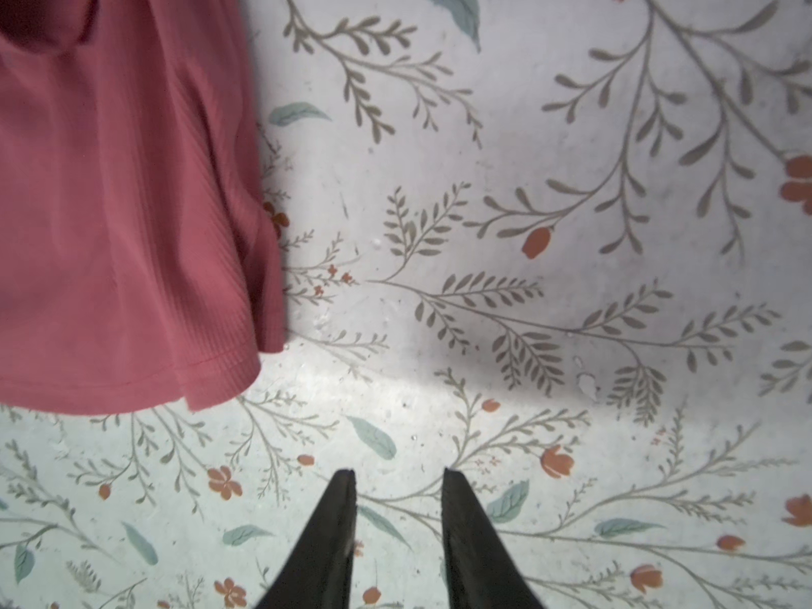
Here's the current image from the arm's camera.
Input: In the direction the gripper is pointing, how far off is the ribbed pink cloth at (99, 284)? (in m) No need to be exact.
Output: 0.08 m
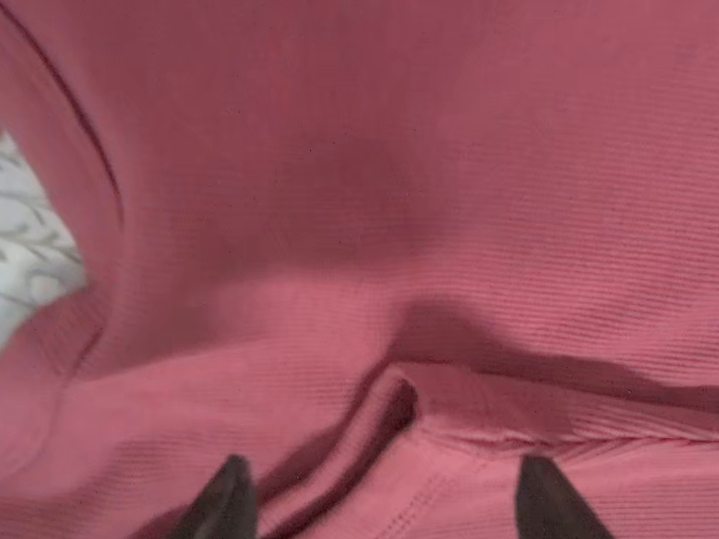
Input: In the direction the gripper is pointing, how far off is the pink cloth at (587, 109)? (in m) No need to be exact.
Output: 0.05 m
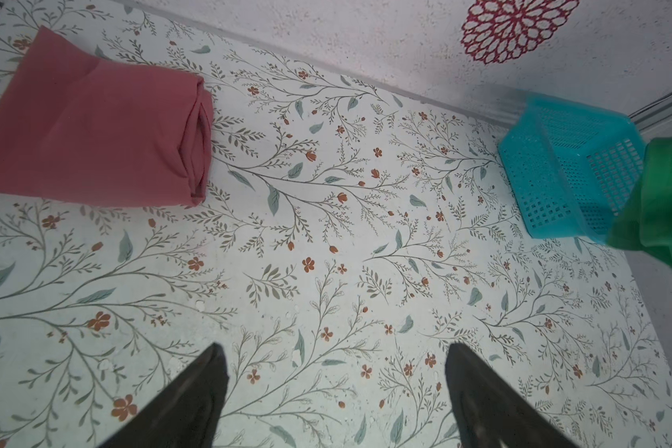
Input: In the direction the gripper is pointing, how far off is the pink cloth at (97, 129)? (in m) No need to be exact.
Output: 0.23 m
